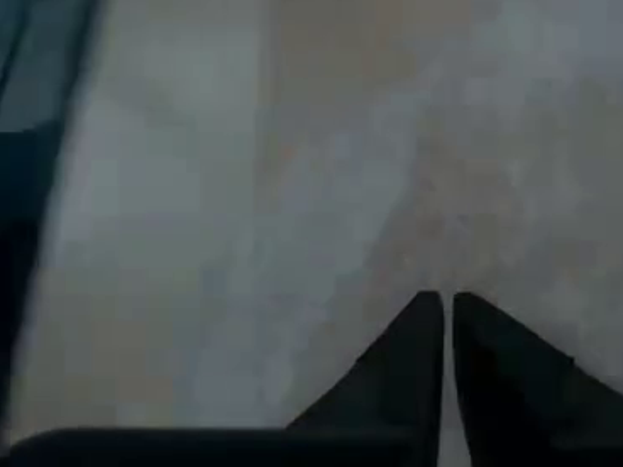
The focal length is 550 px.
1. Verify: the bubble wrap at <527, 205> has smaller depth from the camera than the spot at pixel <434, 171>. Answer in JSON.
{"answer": true}
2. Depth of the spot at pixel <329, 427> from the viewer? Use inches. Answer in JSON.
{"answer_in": 2.3}
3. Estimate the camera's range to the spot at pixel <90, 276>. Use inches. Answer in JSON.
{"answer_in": 9.3}
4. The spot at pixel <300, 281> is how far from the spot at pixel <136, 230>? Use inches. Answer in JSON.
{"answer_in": 3.5}
